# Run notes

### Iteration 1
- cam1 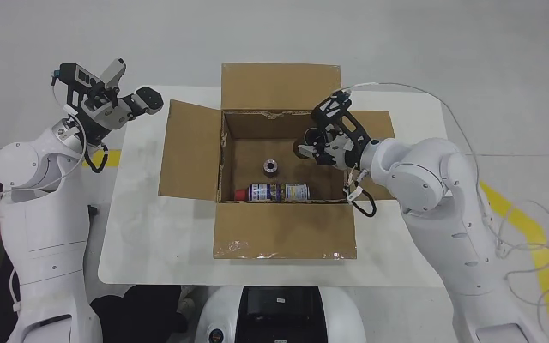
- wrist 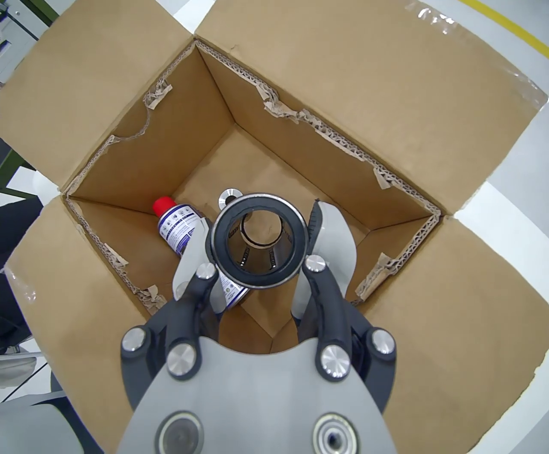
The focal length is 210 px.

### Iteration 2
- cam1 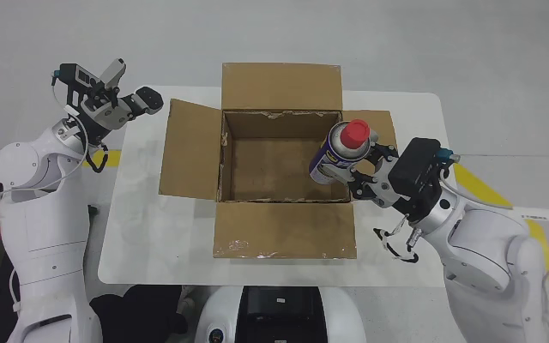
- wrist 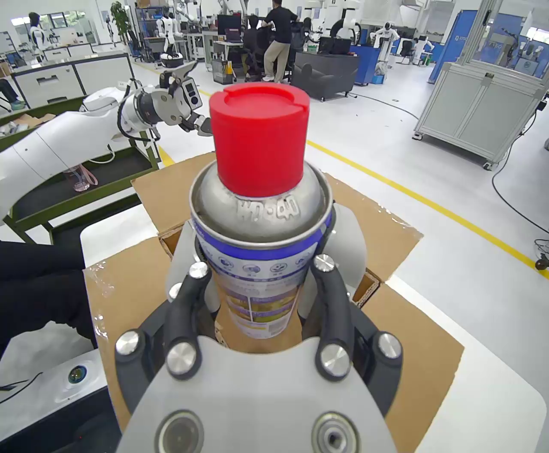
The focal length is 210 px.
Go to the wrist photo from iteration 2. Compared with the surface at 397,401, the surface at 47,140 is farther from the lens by 14.3 centimetres.
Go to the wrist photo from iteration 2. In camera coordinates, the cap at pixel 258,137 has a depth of 5.9 centimetres.
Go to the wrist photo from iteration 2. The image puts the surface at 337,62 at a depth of 319.0 centimetres.
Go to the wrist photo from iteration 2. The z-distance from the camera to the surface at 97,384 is 50.4 centimetres.
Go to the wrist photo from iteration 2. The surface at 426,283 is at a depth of 110.5 centimetres.
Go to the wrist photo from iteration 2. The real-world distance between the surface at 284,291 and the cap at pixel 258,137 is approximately 7.3 centimetres.
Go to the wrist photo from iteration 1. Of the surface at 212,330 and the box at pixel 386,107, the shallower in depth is the surface at 212,330.
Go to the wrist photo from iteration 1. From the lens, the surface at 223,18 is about 19.8 centimetres away.
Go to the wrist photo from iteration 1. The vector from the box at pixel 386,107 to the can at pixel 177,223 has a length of 27.1 centimetres.
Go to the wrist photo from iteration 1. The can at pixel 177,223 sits 28.4 centimetres from the camera.
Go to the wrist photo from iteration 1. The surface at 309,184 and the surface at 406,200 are 17.2 centimetres apart.
